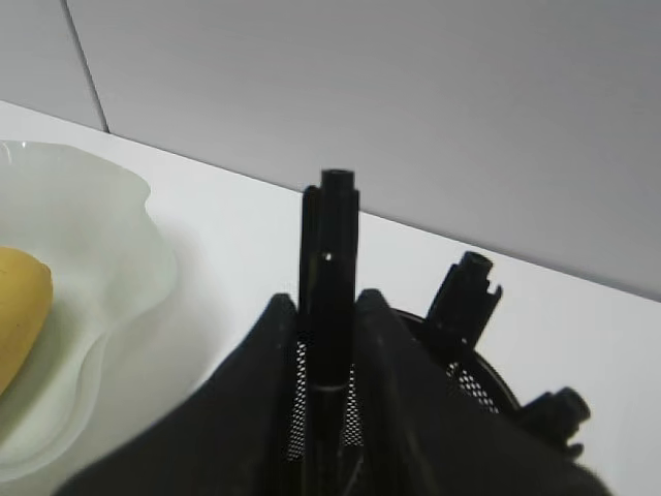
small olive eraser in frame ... NO
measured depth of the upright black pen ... 115 millimeters
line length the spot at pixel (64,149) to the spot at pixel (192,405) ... 256 millimeters
